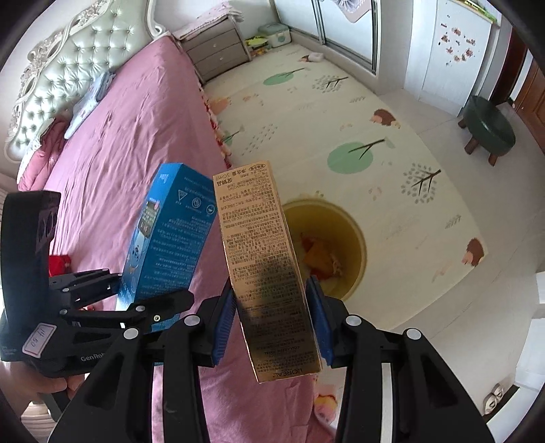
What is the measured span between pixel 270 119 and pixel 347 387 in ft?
3.704

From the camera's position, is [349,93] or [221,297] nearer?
[221,297]

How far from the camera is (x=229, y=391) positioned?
0.209 m

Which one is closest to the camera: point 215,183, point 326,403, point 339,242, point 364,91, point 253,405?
point 215,183

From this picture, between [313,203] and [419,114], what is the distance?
0.938 metres

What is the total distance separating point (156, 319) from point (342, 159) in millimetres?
882

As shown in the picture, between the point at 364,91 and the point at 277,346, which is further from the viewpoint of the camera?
the point at 364,91

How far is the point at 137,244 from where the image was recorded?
0.137 m

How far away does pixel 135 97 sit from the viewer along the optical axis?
54.6 cm

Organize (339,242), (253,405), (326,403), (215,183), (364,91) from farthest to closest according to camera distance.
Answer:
1. (364,91)
2. (339,242)
3. (326,403)
4. (253,405)
5. (215,183)

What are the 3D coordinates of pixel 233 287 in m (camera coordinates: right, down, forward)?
(-0.020, 0.031, 0.108)

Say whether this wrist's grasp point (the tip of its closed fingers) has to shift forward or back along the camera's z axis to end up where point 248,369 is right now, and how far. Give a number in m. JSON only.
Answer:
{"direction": "forward", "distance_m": 0.110}

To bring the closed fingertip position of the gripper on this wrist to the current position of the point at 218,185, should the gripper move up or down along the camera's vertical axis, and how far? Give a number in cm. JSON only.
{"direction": "up", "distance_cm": 6.3}

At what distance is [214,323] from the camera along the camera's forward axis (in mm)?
79

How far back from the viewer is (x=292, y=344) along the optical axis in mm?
98

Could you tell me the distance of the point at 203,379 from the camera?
217 millimetres

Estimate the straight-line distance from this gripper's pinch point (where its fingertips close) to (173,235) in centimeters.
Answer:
7.8

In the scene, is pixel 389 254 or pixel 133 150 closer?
pixel 133 150

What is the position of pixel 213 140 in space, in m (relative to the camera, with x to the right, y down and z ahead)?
(-0.192, -0.297, 0.639)

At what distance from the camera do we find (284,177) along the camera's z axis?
2.860 ft

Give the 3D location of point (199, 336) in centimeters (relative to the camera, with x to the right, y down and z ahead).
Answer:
(-2.8, 4.3, 7.2)

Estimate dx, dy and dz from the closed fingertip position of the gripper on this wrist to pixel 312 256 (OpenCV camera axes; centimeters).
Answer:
(14.2, 5.7, 58.0)

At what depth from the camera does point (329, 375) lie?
61.1 centimetres

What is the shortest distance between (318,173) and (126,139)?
2.356 feet

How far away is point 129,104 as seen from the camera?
1.767 ft

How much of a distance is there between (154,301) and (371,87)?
51.75 inches

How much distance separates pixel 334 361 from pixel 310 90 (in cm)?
127.1
